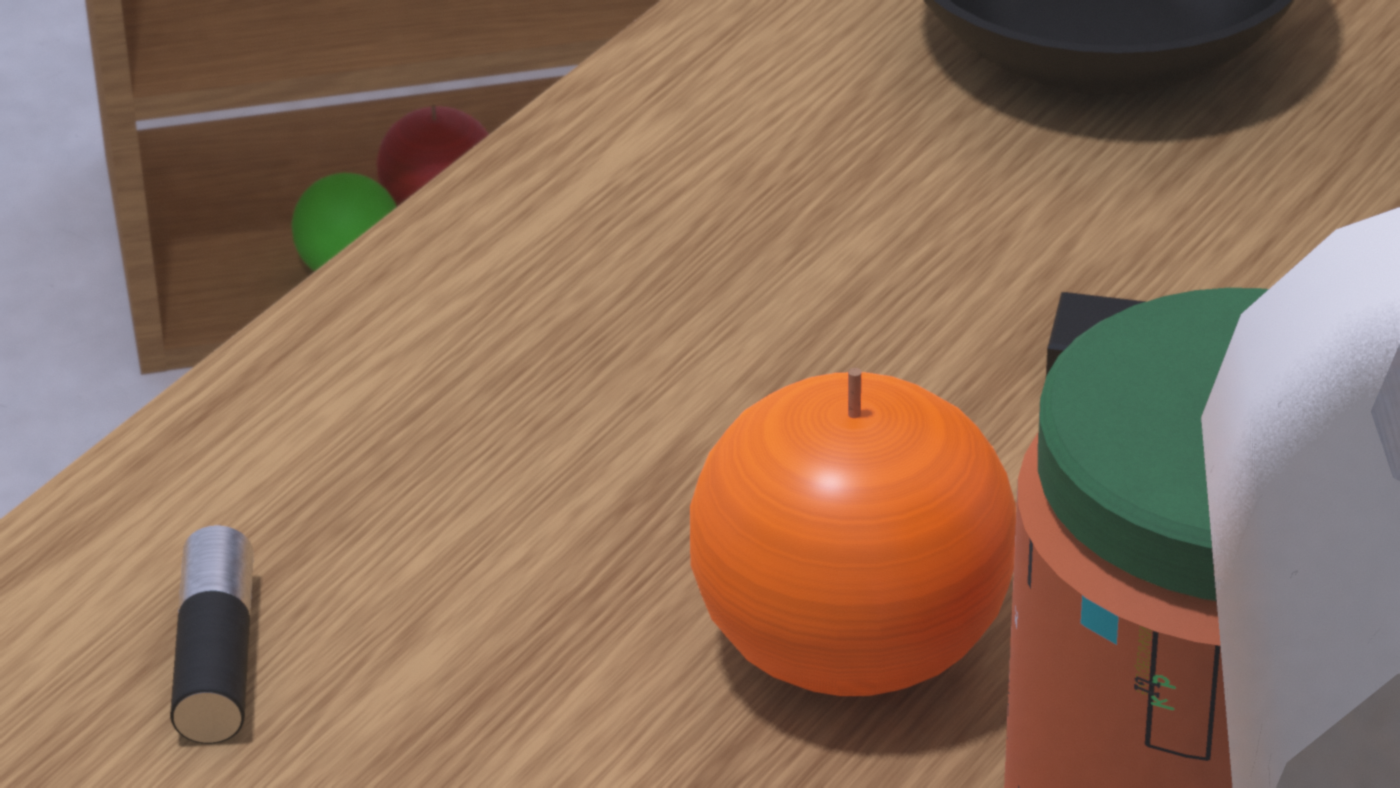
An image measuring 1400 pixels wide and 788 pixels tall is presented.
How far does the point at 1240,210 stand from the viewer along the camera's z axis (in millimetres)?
892

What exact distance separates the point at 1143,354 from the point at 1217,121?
25.2cm

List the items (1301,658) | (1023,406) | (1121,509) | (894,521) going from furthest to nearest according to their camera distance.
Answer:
(1023,406) > (894,521) > (1121,509) > (1301,658)

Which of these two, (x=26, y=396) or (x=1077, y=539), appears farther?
(x=26, y=396)

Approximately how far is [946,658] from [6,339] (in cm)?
171.1

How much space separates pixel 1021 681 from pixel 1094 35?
0.289 meters

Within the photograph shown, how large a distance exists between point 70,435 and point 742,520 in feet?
5.318

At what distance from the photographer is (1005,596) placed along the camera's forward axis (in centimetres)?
78.6

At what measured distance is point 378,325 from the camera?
0.862 m

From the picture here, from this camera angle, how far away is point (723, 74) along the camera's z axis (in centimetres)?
94.1

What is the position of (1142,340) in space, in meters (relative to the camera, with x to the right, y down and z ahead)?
(0.078, -0.009, 0.684)

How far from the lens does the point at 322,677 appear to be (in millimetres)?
770

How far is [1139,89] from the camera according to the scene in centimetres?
91.5

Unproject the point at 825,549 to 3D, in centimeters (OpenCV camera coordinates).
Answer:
(2.3, 2.9, 72.5)

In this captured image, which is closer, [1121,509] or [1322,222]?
[1121,509]

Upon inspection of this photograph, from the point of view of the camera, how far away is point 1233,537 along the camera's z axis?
568 mm

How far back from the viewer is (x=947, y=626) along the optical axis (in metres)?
0.735

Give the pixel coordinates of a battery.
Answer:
(212, 635)
